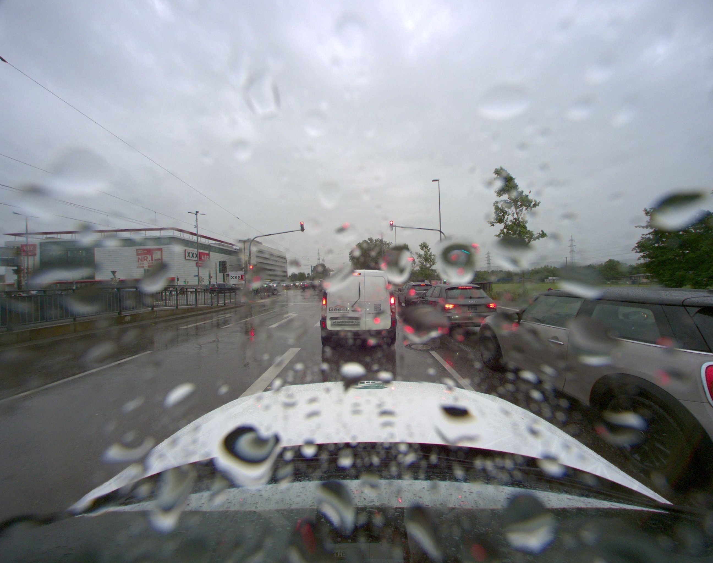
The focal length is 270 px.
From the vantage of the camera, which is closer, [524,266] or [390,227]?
[524,266]

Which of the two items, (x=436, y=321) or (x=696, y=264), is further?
(x=696, y=264)

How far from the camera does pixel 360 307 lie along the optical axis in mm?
5866

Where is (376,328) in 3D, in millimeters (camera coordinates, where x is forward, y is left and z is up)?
(5867, -321, -1047)

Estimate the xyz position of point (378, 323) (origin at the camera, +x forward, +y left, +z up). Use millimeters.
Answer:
(5882, -366, -940)

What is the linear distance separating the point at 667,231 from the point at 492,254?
24550mm

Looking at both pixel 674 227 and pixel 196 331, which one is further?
pixel 674 227

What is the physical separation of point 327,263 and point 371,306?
4.47 feet

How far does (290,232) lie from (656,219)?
39198 millimetres

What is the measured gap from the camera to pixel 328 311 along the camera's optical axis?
5900mm

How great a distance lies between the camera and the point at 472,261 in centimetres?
2250

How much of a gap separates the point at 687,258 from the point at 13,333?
155 ft

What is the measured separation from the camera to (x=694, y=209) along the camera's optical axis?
29721mm

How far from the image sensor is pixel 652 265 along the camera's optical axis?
30.3m

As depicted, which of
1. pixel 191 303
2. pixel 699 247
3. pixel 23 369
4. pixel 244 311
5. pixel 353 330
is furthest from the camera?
pixel 699 247

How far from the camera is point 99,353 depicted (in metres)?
8.47

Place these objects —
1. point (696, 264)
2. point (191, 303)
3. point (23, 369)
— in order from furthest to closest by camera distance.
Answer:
point (696, 264) → point (191, 303) → point (23, 369)

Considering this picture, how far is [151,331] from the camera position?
34.6 feet

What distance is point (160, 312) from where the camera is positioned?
1092cm

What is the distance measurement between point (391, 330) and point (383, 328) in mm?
184

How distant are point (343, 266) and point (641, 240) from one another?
4522 centimetres

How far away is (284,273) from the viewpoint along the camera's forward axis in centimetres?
573

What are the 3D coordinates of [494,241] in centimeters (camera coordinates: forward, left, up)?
(2173, -1085, 312)
